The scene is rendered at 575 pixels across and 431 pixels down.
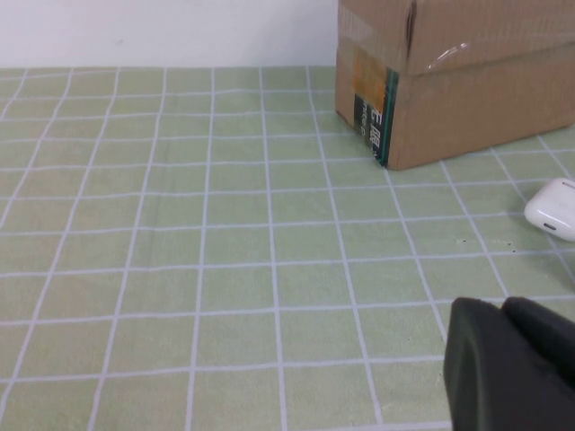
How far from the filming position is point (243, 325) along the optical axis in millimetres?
331

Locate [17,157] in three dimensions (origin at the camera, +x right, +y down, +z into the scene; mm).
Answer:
(-227, -60, 469)

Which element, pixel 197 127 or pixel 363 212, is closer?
pixel 363 212

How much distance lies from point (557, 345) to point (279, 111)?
458 mm

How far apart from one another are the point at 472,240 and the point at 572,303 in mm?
75

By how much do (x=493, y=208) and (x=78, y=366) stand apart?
1.004 feet

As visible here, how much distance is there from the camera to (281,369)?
1.007ft

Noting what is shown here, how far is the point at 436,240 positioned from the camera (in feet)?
1.266

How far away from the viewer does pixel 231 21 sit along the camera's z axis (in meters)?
0.559

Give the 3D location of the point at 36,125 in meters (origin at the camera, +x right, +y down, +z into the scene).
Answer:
(-0.230, -0.095, 0.509)

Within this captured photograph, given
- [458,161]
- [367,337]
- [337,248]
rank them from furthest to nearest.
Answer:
[458,161], [337,248], [367,337]

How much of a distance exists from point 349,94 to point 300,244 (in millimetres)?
162

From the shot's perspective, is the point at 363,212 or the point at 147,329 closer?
the point at 147,329

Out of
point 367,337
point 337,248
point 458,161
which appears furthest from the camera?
point 458,161

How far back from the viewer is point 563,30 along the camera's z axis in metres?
0.416

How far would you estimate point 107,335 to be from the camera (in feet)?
1.069

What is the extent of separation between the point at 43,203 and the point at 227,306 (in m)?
0.183

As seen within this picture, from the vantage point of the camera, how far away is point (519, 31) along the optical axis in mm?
401

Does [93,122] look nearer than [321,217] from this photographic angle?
No

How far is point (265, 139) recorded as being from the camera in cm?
48.9

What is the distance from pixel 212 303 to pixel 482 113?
26.7 centimetres

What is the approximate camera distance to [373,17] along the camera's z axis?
40.2 cm

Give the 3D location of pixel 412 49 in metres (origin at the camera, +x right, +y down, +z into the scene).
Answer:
(0.088, -0.122, 0.375)
